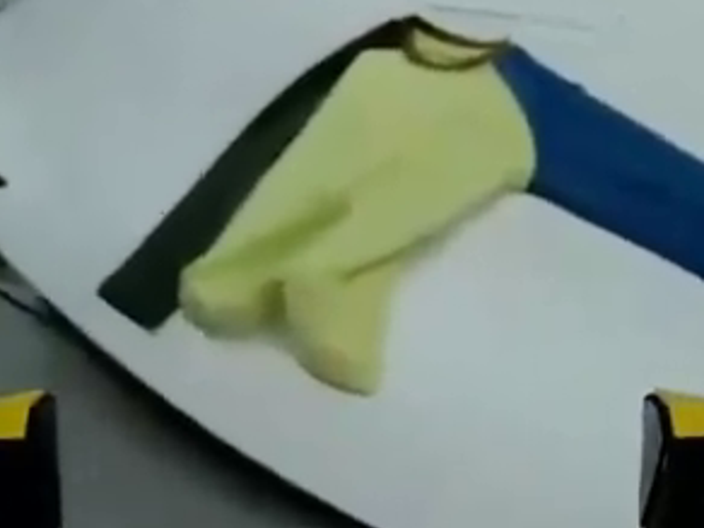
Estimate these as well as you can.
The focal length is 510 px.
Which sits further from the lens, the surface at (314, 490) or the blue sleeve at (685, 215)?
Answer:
Farther: the blue sleeve at (685, 215)
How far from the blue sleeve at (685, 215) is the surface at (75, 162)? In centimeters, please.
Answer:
Best guess: 66 centimetres.
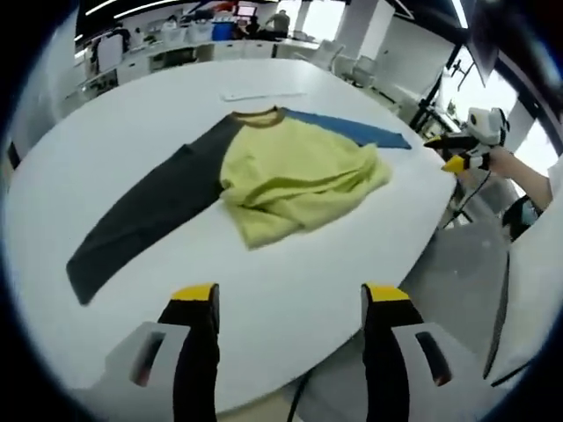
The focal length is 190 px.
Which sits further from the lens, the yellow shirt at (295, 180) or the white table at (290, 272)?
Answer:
Farther: the yellow shirt
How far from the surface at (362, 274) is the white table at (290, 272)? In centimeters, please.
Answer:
Best guess: 10 centimetres.
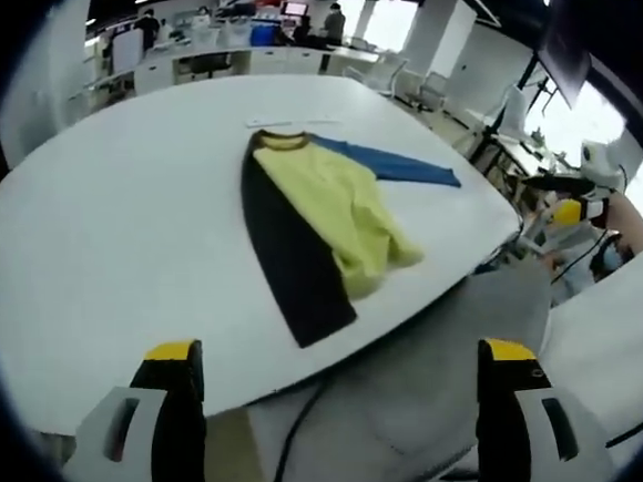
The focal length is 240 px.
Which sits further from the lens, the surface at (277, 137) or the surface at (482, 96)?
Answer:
Farther: the surface at (482, 96)
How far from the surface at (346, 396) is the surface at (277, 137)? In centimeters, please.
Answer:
Best guess: 54 centimetres.
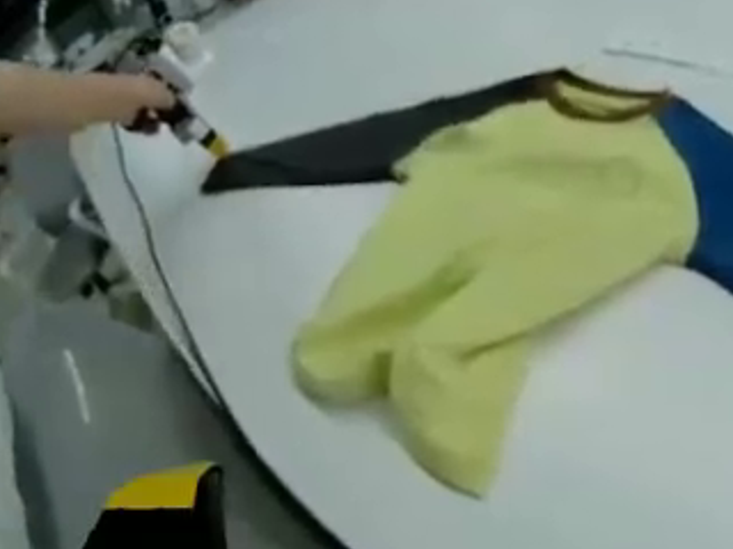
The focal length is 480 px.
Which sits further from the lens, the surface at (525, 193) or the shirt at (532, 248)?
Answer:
Farther: the surface at (525, 193)
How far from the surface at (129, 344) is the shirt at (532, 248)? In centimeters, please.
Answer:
Best guess: 43 centimetres.
